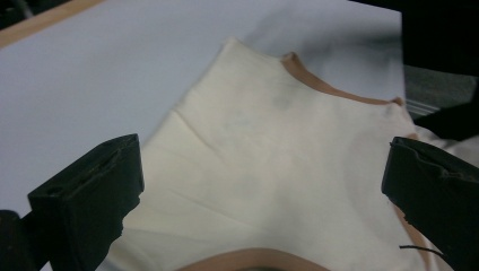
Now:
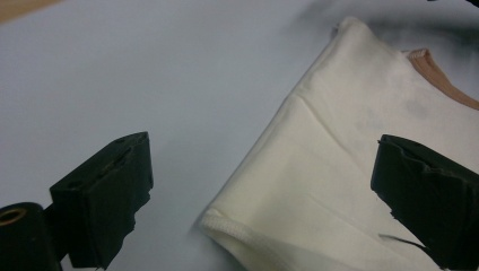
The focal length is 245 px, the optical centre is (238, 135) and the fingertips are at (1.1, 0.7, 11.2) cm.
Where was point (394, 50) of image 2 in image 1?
[269, 57]
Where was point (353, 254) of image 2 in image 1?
[200, 229]
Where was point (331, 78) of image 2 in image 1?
[205, 90]
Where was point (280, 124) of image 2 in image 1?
[152, 136]
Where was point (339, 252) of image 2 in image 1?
[189, 230]
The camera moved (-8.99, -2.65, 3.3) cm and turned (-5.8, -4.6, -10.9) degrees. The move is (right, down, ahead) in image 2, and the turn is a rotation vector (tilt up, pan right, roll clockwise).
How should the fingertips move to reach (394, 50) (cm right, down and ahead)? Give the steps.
Same point in image 1: (269, 57)
Lens distortion: small
Without the rotation = (269, 57) rotated by (5.8, 4.6, 10.9) degrees = (308, 37)
Parallax in x = 308 − 394 = -86 px
Pixels from centre = 308 − 238 = 70 px
Depth = (focal length × move right − pixels from centre × move ahead) ÷ parallax = (245 × (-8.99) − 70 × 3.3) ÷ (-86) = (-2202.55 − 231) ÷ (-86) = -2433.55 ÷ (-86) = 28.3 cm
Right of the camera ≈ 18.3 cm
Down from the camera ≈ -9.9 cm
Offset = (right, down, depth) − fingertips = (18.3, -9.9, 28.3) − (1.1, 0.7, 11.2) = (17.2, -10.6, 17.1) cm
If I closed now, would that point be between the fingertips? no
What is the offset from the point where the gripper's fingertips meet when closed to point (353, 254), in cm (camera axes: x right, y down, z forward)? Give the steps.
Same point in image 1: (200, 229)
Lens distortion: small
Without the rotation = (200, 229) rotated by (5.8, 4.6, 10.9) degrees = (207, 194)
Parallax in x = 207 − 353 = -146 px
Pixels from centre = 207 − 238 = -31 px
Depth = (focal length × move right − pixels from centre × move ahead) ÷ parallax = (245 × (-8.99) − (-31) × 3.3) ÷ (-146) = (-2202.55 − (-102.3)) ÷ (-146) = -2100.25 ÷ (-146) = 14.4 cm
Right of the camera = (x − centre x) × depth ÷ focal length = (353 − 238) × 14.4 ÷ 245 = 6.8 cm
Down from the camera = (y − centre y) × depth ÷ focal length = (254 − 135) × 14.4 ÷ 245 = 7.0 cm
Offset = (right, down, depth) − fingertips = (6.8, 7.0, 14.4) − (1.1, 0.7, 11.2) = (5.7, 6.3, 3.2) cm
If I closed now, would that point be between the fingertips? no
